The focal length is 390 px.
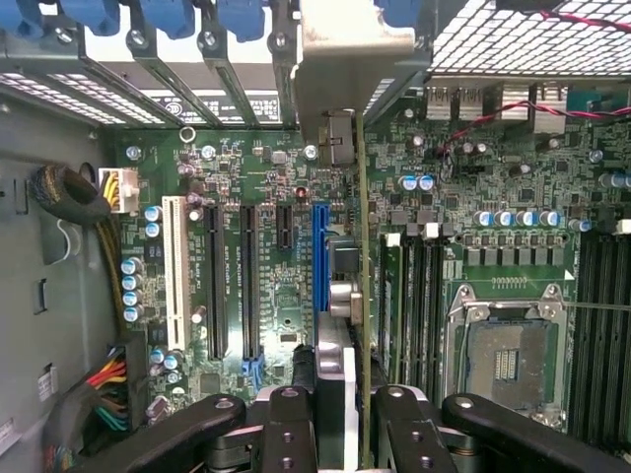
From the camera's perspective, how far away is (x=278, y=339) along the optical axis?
23.2 centimetres

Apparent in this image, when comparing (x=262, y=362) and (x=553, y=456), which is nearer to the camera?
(x=553, y=456)

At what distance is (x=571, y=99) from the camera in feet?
0.699

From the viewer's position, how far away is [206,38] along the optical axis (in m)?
0.110

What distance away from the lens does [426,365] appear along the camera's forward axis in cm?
23.8

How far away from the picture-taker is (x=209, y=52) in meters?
0.113

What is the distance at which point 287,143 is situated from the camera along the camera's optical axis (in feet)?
0.728

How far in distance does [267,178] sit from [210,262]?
0.058 m

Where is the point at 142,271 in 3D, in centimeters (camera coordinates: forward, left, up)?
(22.4, 10.0, -1.8)

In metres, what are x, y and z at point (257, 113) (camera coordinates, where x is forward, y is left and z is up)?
(0.190, 0.028, 0.062)

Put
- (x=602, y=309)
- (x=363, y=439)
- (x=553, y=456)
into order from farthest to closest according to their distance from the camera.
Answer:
1. (x=602, y=309)
2. (x=363, y=439)
3. (x=553, y=456)

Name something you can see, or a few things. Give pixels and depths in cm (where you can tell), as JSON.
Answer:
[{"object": "gpu", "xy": [360, 295]}, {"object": "CPU socket", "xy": [508, 360], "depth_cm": 24.0}, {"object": "motherboard", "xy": [266, 177], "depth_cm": 22.3}]

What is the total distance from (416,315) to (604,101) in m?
0.164

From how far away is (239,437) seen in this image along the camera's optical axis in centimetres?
9.2

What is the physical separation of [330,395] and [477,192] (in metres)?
0.168

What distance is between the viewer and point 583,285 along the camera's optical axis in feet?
0.774

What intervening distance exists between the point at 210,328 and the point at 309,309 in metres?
0.059

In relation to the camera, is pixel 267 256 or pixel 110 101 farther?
pixel 267 256
